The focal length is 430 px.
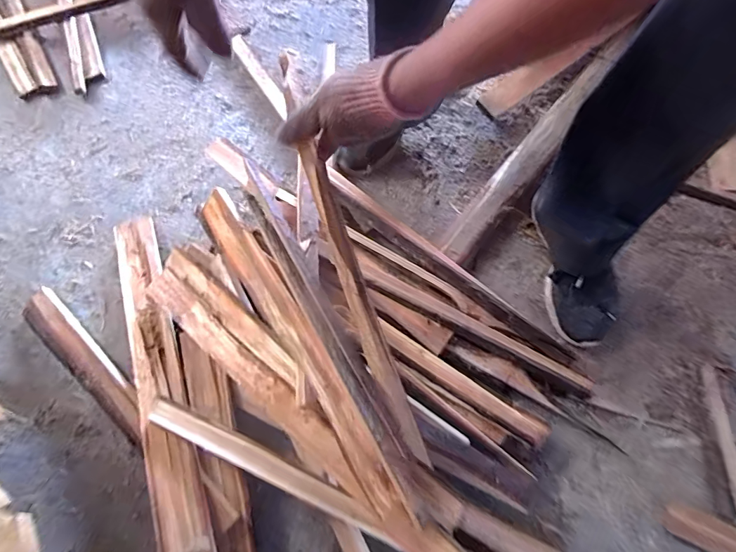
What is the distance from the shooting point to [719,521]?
0.570 m

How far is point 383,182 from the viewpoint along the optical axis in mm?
805

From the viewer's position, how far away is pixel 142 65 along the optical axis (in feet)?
2.950

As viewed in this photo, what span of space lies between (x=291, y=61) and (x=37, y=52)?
1.740 feet

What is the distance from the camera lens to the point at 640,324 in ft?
2.263

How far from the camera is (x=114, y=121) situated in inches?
33.35

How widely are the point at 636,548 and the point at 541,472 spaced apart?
14.7 cm

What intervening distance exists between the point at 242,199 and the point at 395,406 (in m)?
0.494

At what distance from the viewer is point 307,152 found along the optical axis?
1.469 feet

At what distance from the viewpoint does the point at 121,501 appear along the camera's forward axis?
0.597 m

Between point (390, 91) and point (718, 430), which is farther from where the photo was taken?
point (718, 430)

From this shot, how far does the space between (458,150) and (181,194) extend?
0.525m

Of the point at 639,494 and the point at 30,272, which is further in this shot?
the point at 30,272

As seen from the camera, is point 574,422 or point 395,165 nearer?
point 574,422

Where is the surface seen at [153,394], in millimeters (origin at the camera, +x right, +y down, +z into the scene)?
(-299, 164, 593)

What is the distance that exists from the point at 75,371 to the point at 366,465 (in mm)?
494

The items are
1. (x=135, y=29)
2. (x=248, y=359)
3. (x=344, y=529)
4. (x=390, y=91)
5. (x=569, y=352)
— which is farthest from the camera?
(x=135, y=29)

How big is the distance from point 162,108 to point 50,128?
21.7 cm

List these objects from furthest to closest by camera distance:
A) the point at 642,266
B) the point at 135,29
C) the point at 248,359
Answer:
the point at 135,29 → the point at 642,266 → the point at 248,359

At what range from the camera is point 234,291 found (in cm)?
63.9

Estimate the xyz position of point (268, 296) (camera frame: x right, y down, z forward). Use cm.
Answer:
(-13.2, 2.7, 56.8)

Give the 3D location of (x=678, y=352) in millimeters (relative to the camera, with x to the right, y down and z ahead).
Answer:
(480, 118, 665)

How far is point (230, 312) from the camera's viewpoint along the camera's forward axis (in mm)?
620
